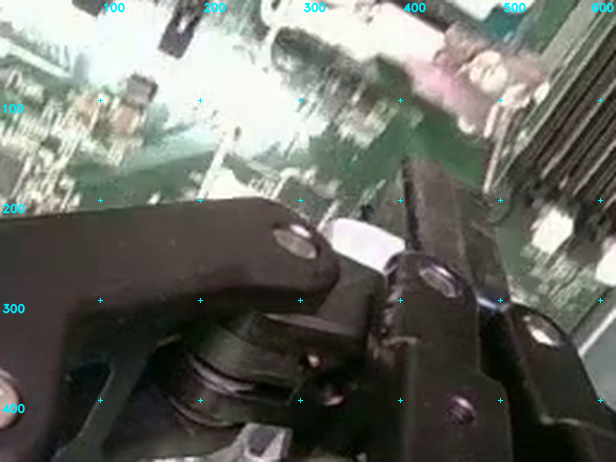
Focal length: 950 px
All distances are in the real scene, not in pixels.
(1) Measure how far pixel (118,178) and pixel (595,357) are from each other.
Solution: 141 millimetres
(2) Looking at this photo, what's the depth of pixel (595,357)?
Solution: 264 millimetres
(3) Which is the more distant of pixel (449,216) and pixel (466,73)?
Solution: pixel (466,73)
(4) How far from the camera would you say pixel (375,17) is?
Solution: 227 millimetres
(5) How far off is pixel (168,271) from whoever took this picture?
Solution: 97 millimetres
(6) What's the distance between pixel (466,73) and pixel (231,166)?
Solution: 66 millimetres
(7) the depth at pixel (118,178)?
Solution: 255 millimetres
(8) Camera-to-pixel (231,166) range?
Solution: 253 millimetres
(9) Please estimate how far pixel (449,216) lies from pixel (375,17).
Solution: 92 millimetres
